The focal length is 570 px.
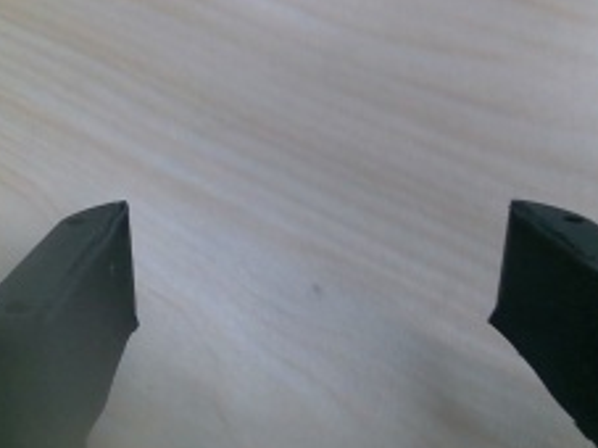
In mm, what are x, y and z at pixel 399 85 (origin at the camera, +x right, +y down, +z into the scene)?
(30, -42, 175)

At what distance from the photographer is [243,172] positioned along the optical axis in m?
0.161

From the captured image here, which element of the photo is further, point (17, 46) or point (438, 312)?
point (17, 46)

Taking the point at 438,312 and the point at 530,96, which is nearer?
the point at 438,312

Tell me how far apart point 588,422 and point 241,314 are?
81 millimetres

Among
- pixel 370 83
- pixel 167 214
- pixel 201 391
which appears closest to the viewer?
pixel 201 391

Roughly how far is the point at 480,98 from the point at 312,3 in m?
0.065

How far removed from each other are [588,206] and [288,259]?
81mm

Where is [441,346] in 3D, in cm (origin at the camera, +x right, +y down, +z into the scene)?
(3.3, 2.9, 13.8)

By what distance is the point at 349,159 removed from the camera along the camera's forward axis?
6.41 inches

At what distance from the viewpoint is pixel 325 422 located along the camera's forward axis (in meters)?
0.130

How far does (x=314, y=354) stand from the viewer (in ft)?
0.450

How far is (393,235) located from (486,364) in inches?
1.50

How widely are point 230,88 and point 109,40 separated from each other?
4.8 centimetres

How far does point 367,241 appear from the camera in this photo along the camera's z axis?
15.1 centimetres

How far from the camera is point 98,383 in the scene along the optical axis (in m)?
0.086

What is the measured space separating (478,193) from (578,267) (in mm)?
79

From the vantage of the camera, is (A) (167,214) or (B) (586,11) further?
(B) (586,11)

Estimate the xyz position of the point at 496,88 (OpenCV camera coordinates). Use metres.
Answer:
(0.059, -0.041, 0.174)

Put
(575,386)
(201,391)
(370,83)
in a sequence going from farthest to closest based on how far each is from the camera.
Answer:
(370,83) > (201,391) > (575,386)

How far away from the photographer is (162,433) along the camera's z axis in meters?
0.129

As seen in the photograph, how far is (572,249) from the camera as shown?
0.269ft

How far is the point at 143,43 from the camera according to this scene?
18.5 cm
